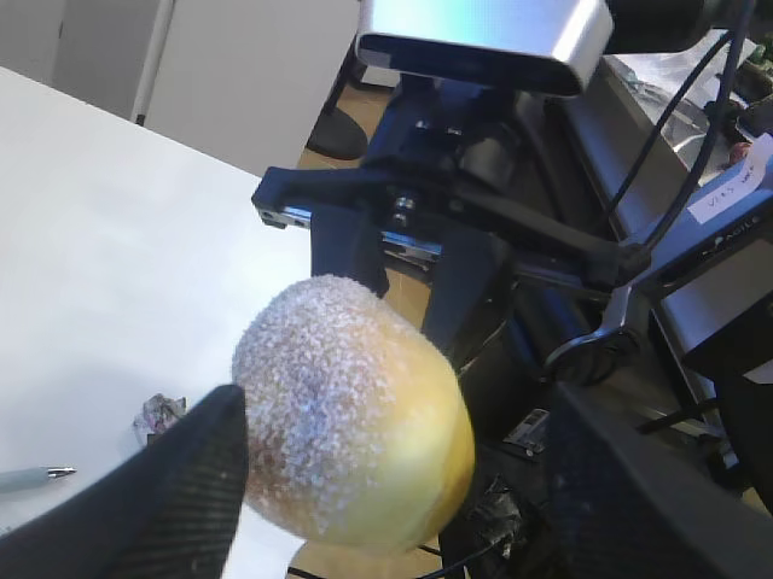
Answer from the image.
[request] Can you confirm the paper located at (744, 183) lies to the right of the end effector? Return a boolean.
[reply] True
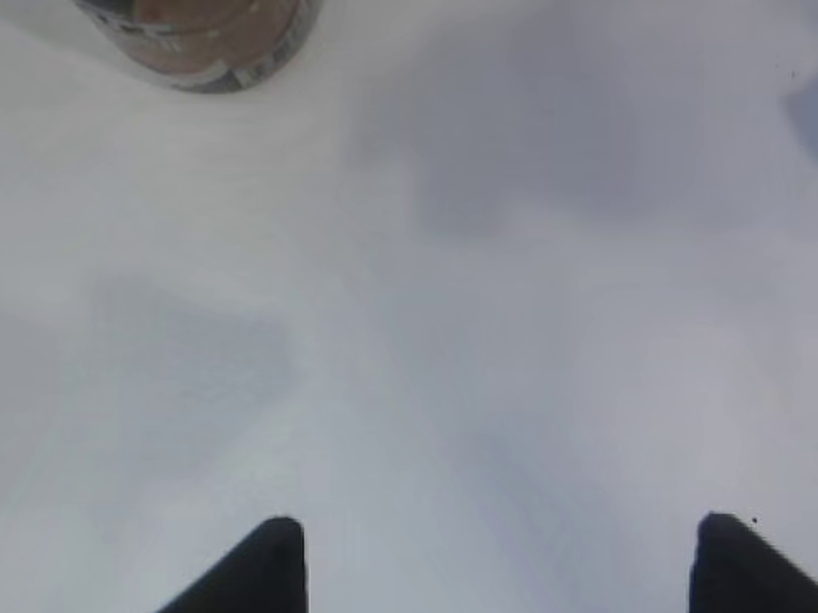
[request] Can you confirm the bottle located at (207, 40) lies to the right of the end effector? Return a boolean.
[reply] False
